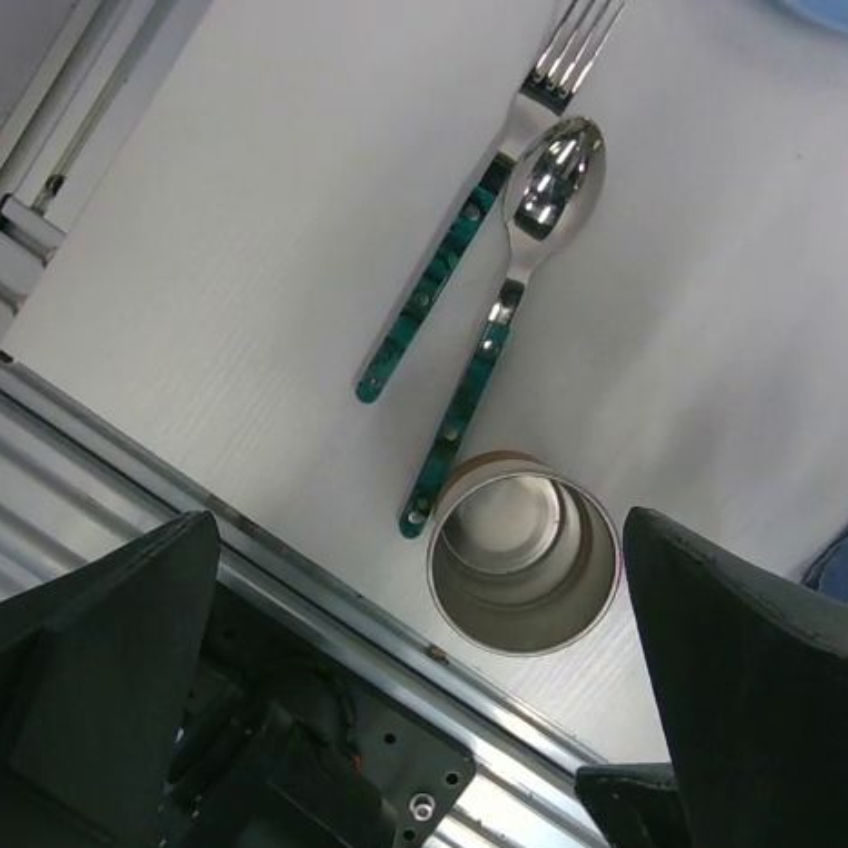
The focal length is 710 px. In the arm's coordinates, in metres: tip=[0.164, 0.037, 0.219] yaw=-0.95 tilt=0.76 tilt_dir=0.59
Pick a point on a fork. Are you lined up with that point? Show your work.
Fork: pixel (556, 77)
Spot straight below the gripper: (409, 430)
Offset right in the image ≈ 0.069 m
Offset up in the image ≈ 0.167 m
Image right, in the arm's axes = (cos(yaw), sin(yaw)) = (cos(-0.95), sin(-0.95)) = (0.582, -0.813)
Image up, in the arm's axes = (-sin(yaw), cos(yaw)) = (0.813, 0.582)
Move = offset right × image right + offset up × image up = 0.069 × (0.582, -0.813) + 0.167 × (0.813, 0.582) = (0.176, 0.041) m
Goal = tip + move = (0.164, 0.037) + (0.176, 0.041) = (0.340, 0.078) m
Length of the move = √(0.176² + 0.041²) = 0.181 m
Lined up (within 0.02 m)? 0.181 ≥ 0.02, so no
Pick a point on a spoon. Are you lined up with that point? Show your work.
Spoon: pixel (556, 180)
Spot straight below the gripper: (409, 430)
Offset right in the image ≈ 0.066 m
Offset up in the image ≈ 0.114 m
Image right, in the arm's axes = (cos(yaw), sin(yaw)) = (cos(-0.95), sin(-0.95)) = (0.582, -0.813)
Image up, in the arm's axes = (-sin(yaw), cos(yaw)) = (0.813, 0.582)
Move = offset right × image right + offset up × image up = 0.066 × (0.582, -0.813) + 0.114 × (0.813, 0.582) = (0.131, 0.013) m
Goal = tip + move = (0.164, 0.037) + (0.131, 0.013) = (0.295, 0.050) m
Length of the move = √(0.131² + 0.013²) = 0.132 m
Lined up (within 0.02 m)? 0.132 ≥ 0.02, so no
